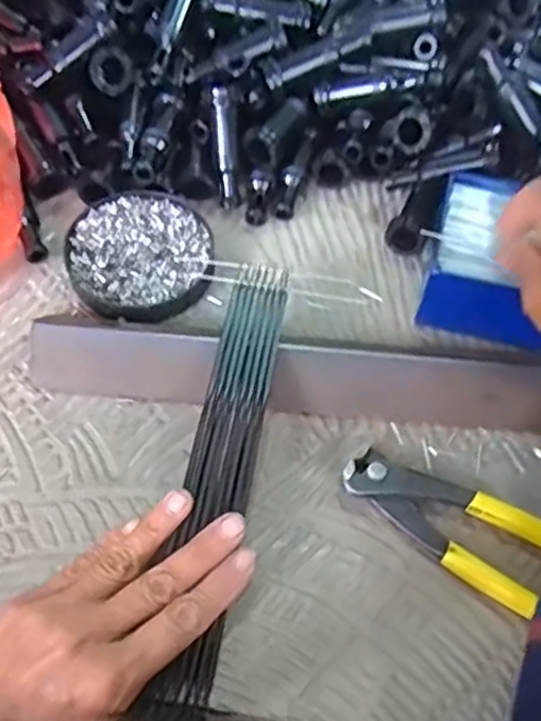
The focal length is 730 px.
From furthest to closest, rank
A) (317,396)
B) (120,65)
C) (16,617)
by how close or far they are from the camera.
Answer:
(120,65) > (317,396) > (16,617)

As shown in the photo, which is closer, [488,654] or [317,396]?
[488,654]

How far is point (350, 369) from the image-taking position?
1.246ft

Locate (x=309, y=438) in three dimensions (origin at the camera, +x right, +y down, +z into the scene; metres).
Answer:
(0.021, 0.041, 0.381)

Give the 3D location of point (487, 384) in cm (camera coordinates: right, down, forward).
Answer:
(11.1, 1.3, 37.7)

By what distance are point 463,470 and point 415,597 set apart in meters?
0.074

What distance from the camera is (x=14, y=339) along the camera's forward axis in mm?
407

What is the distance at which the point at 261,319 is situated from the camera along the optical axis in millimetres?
381

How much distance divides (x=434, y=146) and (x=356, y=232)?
68 mm

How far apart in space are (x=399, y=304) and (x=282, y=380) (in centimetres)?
9.5

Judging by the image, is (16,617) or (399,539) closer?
(16,617)

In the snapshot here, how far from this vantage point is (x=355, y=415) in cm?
39.0

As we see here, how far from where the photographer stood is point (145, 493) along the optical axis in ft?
1.180

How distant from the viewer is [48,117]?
18.28 inches

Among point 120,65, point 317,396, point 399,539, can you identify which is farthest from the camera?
point 120,65

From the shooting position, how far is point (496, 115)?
17.41 inches

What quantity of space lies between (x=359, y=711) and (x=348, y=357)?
0.561ft

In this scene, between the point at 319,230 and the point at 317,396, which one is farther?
the point at 319,230

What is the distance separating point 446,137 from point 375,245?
0.247 ft

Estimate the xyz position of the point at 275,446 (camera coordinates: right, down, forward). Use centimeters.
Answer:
(0.3, 4.5, 37.7)

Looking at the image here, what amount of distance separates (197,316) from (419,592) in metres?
0.197

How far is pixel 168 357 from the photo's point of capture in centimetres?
38.1

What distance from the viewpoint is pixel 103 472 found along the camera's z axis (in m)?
0.365
